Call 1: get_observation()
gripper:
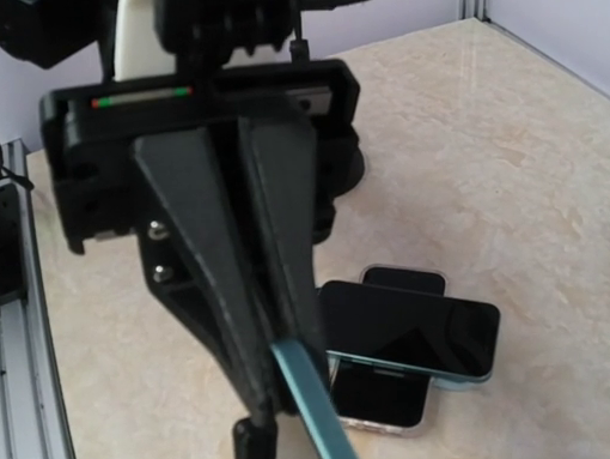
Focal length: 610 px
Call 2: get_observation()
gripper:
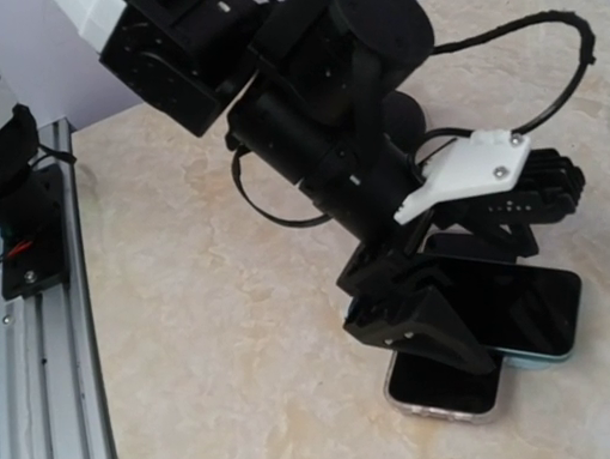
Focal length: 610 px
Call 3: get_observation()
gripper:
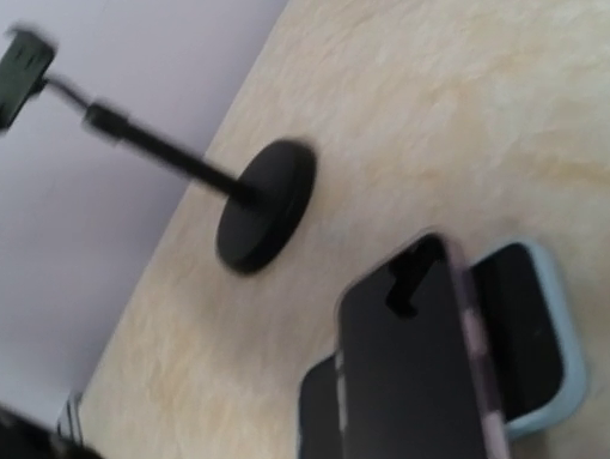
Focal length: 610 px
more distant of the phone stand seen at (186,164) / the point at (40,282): the point at (40,282)
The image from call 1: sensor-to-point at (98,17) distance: 253mm
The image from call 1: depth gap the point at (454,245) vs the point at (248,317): 413mm
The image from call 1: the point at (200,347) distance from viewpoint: 505mm
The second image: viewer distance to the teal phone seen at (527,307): 386mm
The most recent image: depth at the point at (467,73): 331mm
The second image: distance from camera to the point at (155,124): 714mm
